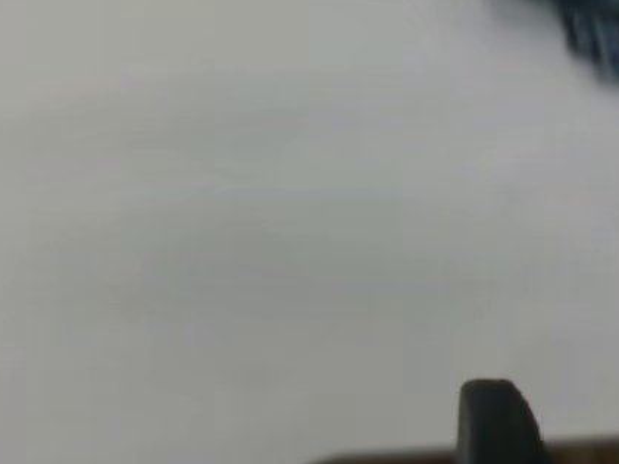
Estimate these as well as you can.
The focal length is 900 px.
[request] Taking depth into account, what's the distance between the spot at pixel [322, 341] and the spot at pixel [519, 31]? No need to be exact.
[reply] 196 mm
[request] Camera distance of the spot at pixel [90, 329]? No need to be exact.
[reply] 386 mm
[request] Estimate the distance from the camera to the spot at pixel [243, 34]. No need to be exact.
[reply] 455 mm
[request] Any idea how far the spot at pixel [243, 34] is from the spot at pixel [266, 301]? No need to be exact.
[reply] 146 mm
[request] Need depth of the spot at pixel [322, 341] from the camera. No need to be exact.
[reply] 379 mm
[request] what depth is the spot at pixel [266, 301] at
No need to be exact.
[reply] 389 mm
[request] What's the camera's distance to the spot at pixel [438, 218]? No need to be exact.
[reply] 407 mm
[request] camera distance: the spot at pixel [475, 267] less than the spot at pixel [519, 31]?
[reply] yep
